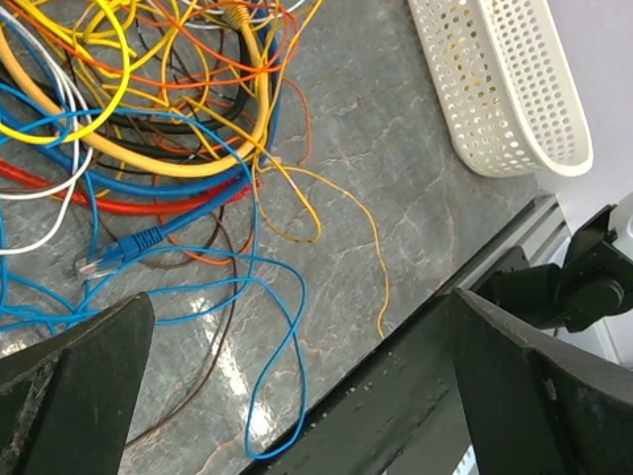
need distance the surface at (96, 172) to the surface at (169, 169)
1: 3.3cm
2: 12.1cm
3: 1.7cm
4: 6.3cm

1

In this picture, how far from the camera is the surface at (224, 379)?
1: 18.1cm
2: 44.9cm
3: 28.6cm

3

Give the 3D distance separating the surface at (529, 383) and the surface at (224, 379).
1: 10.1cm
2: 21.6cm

2

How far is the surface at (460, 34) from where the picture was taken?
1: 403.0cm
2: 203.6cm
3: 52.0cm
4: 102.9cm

3

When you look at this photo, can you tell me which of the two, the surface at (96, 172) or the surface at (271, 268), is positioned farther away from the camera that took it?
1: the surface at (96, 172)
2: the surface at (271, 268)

2

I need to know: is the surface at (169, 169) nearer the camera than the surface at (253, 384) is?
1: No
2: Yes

2

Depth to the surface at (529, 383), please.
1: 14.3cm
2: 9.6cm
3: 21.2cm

2

